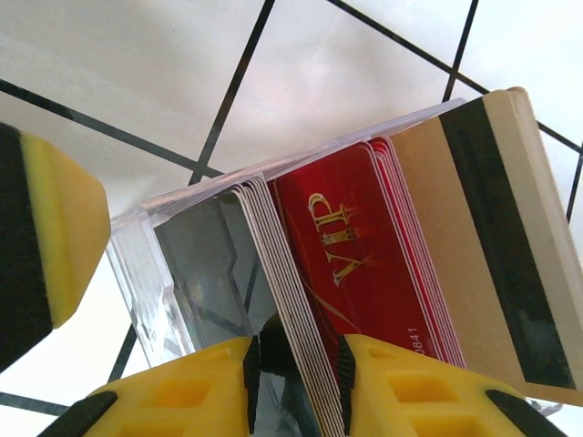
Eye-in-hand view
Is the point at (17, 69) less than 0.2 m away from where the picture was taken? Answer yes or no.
yes

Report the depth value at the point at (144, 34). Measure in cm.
14 cm

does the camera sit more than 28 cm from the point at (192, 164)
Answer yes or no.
no

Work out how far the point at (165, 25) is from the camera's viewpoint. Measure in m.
0.14 m

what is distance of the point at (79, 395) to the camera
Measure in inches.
5 in

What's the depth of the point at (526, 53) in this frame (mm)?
204 mm

